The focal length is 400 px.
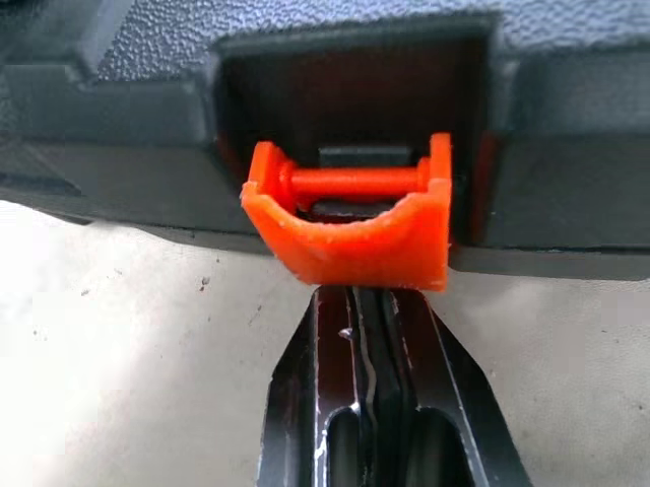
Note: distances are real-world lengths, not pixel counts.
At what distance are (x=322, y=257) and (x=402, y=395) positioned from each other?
2.5 cm

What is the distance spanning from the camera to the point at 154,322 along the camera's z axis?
0.11 meters

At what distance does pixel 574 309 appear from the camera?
0.270 ft

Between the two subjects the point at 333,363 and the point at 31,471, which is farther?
the point at 31,471

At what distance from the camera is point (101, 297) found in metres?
0.12

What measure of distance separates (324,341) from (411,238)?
24mm

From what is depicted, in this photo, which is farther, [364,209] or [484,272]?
[484,272]

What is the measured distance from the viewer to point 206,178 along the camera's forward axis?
0.202 ft

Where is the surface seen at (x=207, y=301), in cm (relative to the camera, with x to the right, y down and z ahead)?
(-3.0, 1.5, 10.8)

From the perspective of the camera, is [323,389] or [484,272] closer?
[323,389]

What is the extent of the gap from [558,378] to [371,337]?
4.0 cm

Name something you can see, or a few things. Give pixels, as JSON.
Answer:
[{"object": "orange latch", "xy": [351, 218]}]

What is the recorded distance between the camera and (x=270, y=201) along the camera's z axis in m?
0.06

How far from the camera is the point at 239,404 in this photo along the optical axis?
0.10 metres

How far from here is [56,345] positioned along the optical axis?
116 mm

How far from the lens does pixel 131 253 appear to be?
120 mm

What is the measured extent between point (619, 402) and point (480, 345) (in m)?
0.03

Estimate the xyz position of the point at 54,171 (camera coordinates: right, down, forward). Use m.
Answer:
(-0.045, -0.013, 0.068)
